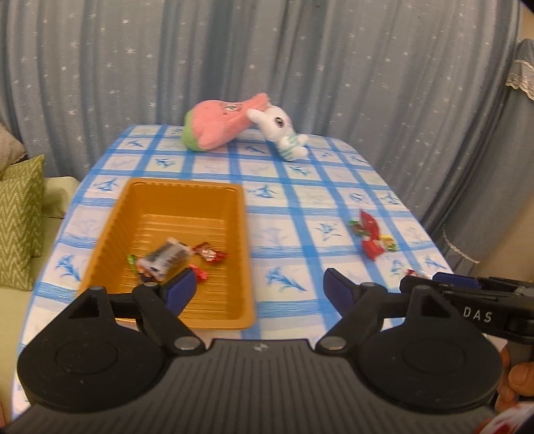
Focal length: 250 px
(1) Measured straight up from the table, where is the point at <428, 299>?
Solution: 24.7 cm
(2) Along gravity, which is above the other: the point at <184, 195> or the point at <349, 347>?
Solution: the point at <349, 347>
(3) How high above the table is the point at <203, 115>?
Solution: 10.1 cm
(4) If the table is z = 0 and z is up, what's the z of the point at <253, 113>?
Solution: 12.2 cm
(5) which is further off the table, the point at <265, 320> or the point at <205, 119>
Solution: the point at <205, 119>
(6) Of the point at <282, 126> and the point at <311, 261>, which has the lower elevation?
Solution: the point at <311, 261>
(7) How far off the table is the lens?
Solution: 31.1 cm
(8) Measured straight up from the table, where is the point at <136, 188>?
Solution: 5.1 cm
